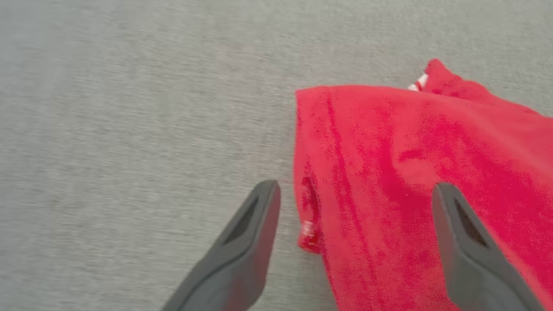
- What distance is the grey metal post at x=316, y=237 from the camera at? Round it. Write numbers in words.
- not in frame
- Less than 74 millimetres from the camera: is that where pixel x=526, y=221 is? Answer yes or no.
- no
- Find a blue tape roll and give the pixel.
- no blue tape roll in view
- Where in the image can you see a folded red garment?
- x=524, y=200
